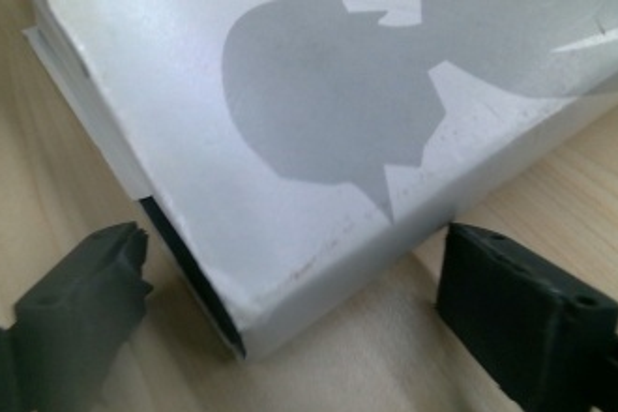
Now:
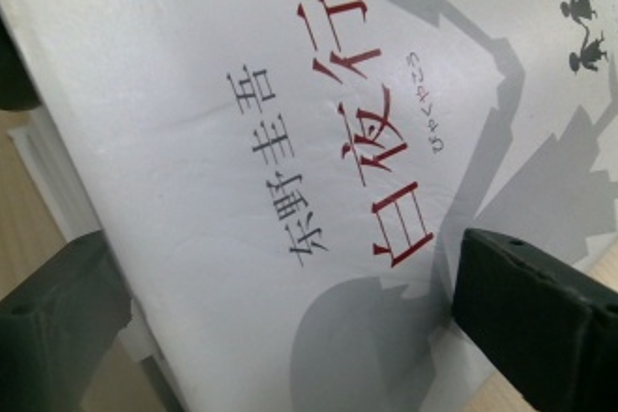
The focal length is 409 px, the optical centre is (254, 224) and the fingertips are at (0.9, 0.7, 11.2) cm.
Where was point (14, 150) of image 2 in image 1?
[28, 46]
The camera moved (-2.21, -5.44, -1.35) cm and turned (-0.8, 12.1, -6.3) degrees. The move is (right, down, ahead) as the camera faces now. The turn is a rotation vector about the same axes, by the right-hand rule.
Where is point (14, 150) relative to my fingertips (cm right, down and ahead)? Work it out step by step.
Match in image 1: (28, 46)
Lens distortion: small
Corrected for the turn = (28, 46) rotated by (0.8, -12.1, 6.3) degrees = (-77, -22)
Shift in y = -22 - 150 = -172 px
Pixels from centre = -22 - 224 = -246 px
Depth = (focal length * move down - pixels from centre * move ahead) / shift = (409 * (-5.44) - (-246) * (-1.35)) / (-172) = (-2224.96 - 332.1) / (-172) = -2557.06 / (-172) = 14.9 cm
Right of the camera = (x - centre x) * depth / focal length = (14 - 254) * 14.9 / 409 = -8.7 cm
Down from the camera = (y - centre y) * depth / focal length = (150 - 224) * 14.9 / 409 = -2.7 cm
Offset = (right, down, depth) - fingertips = (-8.7, -2.7, 14.9) - (0.9, 0.7, 11.2) = (-9.6, -3.4, 3.7) cm
Between the fingers? no
